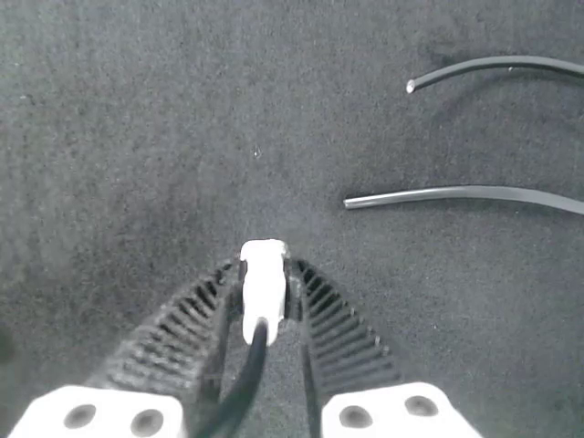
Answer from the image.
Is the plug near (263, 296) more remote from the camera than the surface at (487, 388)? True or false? false
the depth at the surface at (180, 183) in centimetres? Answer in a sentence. In camera coordinates, the surface at (180, 183) has a depth of 17.8 centimeters.
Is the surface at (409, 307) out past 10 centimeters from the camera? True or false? true
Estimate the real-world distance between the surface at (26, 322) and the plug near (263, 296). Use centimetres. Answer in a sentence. The Euclidean distance from the surface at (26, 322) to the plug near (263, 296) measures 13.9 centimeters.
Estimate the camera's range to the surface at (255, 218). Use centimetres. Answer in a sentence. The distance from the camera to the surface at (255, 218) is 17.8 centimeters.
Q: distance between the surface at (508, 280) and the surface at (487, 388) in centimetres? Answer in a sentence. As the crow flies, the surface at (508, 280) to the surface at (487, 388) is 4.9 centimeters.
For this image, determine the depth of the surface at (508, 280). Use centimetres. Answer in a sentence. The surface at (508, 280) sits 17.5 centimeters from the camera.
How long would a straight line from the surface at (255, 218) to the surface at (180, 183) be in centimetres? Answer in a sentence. Between the surface at (255, 218) and the surface at (180, 183), the distance is 3.5 centimeters.
